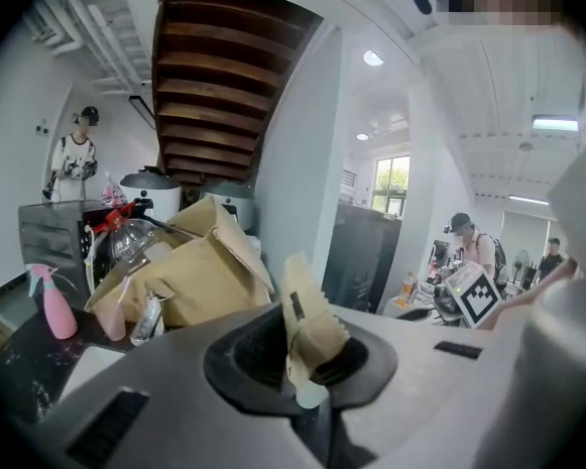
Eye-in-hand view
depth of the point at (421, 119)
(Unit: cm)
Approx. 89.2 centimetres.
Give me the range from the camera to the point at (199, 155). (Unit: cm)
Approx. 177.7 centimetres.
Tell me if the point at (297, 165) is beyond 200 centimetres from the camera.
Nope.
